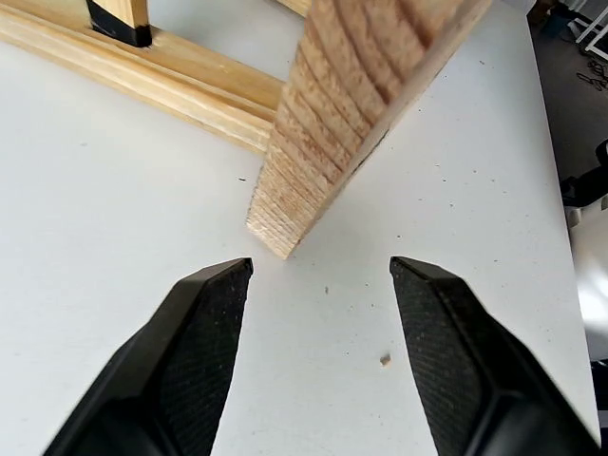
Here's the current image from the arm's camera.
the point at (316, 159) camera depth	3.3 in
camera depth of the point at (72, 312)	4.4 in
closer: the point at (349, 372) or the point at (429, 283)	The point at (429, 283)
the point at (229, 152) camera depth	6.5 in
distance from the point at (429, 283) to the point at (333, 175)	1.5 in
the point at (127, 85) z distance from camera	6.3 in
